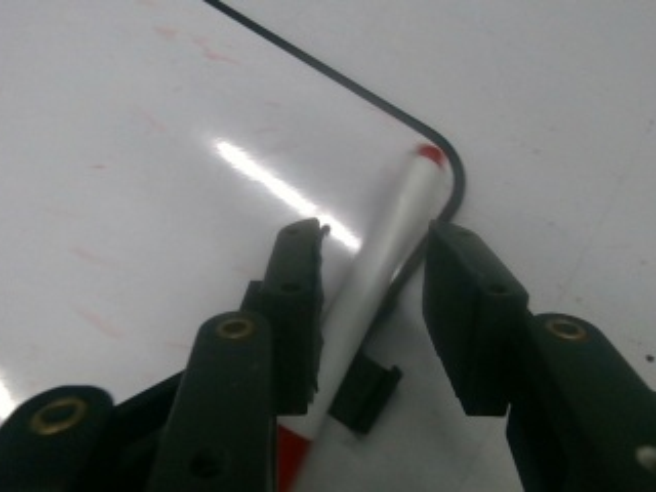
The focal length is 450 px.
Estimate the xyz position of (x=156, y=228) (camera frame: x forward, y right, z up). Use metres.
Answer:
(0.118, -0.045, 0.005)

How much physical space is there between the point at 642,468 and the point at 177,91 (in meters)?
0.139

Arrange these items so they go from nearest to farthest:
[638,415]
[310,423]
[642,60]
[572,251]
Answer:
[638,415] < [310,423] < [572,251] < [642,60]

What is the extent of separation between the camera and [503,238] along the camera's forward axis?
124 mm

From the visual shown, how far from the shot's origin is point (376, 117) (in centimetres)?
13.6

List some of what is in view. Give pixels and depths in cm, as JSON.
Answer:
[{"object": "whiteboard", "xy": [107, 154], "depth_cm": 12.6}, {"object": "white marker", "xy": [380, 263], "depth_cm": 11.4}]

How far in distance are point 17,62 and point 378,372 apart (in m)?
0.142

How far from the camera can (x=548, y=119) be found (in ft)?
0.466

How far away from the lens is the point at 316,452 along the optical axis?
10.0 cm

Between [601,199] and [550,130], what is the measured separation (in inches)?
1.08

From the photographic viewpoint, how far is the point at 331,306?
11.1 centimetres

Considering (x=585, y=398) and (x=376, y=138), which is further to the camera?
(x=376, y=138)

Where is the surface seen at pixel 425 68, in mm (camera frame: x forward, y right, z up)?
(148, 33, 59)

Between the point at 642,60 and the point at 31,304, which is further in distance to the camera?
the point at 642,60

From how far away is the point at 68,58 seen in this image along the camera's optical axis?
0.139 m

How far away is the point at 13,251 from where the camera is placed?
4.47 inches

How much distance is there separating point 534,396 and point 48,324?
10.6 cm

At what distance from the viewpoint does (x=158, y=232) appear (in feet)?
0.384
